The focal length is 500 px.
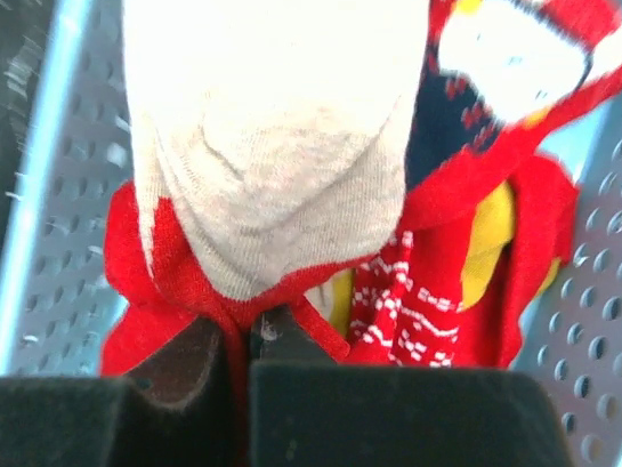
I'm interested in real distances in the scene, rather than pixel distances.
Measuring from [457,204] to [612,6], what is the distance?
0.083 metres

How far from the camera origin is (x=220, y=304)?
10.9cm

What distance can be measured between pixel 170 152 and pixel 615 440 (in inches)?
6.18

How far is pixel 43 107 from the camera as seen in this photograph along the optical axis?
0.155m

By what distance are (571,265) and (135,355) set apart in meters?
0.176

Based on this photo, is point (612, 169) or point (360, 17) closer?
point (360, 17)

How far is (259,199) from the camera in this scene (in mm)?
99

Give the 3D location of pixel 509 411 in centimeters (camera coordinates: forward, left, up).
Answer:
(3.3, -1.3, -1.2)

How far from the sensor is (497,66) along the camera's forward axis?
172 millimetres

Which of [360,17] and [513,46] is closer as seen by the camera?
[360,17]

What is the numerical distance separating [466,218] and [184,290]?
0.380 ft

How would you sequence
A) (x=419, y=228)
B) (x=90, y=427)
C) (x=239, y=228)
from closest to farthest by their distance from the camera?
(x=90, y=427) → (x=239, y=228) → (x=419, y=228)

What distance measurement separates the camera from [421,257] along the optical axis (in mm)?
191

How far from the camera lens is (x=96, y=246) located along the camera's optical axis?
206 mm

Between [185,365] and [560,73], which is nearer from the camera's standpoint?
[185,365]

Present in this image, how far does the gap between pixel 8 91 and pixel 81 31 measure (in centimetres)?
11.7

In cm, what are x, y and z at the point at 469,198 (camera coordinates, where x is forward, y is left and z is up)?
(18.0, -5.6, 1.3)

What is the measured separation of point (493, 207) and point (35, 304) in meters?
0.173

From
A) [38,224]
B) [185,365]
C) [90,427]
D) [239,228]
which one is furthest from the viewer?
[38,224]

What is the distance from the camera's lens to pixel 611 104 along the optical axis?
216 millimetres

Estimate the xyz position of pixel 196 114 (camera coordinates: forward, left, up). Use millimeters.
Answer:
(99, 23, 24)

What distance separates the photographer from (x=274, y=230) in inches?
4.04

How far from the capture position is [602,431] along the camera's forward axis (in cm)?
16.4
